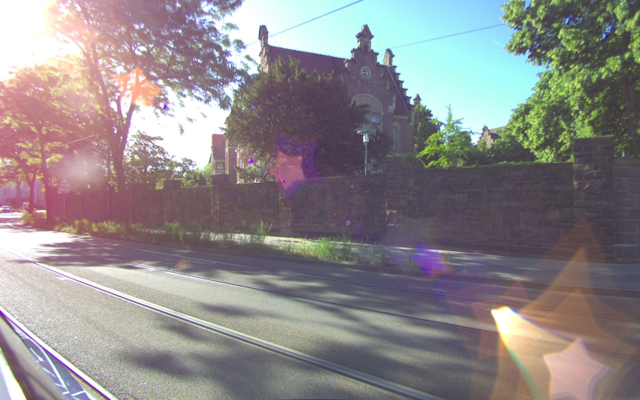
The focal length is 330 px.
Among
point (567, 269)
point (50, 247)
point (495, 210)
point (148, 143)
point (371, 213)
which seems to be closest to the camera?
point (567, 269)

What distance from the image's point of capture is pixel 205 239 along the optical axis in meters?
11.1

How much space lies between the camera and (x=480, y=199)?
9.00 m

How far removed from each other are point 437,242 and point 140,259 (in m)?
8.75

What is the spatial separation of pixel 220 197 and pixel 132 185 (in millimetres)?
9596

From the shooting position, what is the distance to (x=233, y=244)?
428 inches

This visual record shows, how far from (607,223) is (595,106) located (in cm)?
1187

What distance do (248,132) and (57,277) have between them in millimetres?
12177

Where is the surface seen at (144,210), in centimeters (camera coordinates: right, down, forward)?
(-1083, 71, 2117)

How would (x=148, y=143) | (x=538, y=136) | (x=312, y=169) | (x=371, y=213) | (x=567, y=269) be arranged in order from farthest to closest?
(x=148, y=143)
(x=312, y=169)
(x=538, y=136)
(x=371, y=213)
(x=567, y=269)

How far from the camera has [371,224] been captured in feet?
36.3

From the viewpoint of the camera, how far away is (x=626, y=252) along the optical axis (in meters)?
7.12

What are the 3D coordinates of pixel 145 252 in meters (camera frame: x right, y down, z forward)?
(-5.70, 1.76, 11.17)

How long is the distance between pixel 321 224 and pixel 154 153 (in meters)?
40.7

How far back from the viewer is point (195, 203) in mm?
17603

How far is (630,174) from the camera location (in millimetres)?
7202

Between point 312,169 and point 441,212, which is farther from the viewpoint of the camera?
point 312,169

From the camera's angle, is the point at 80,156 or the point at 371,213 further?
the point at 80,156

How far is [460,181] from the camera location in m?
9.31

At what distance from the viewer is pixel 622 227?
7238mm

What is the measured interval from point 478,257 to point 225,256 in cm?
705

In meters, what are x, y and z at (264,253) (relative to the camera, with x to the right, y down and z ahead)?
(-1.45, 1.51, 9.55)

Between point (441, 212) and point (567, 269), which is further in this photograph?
point (441, 212)
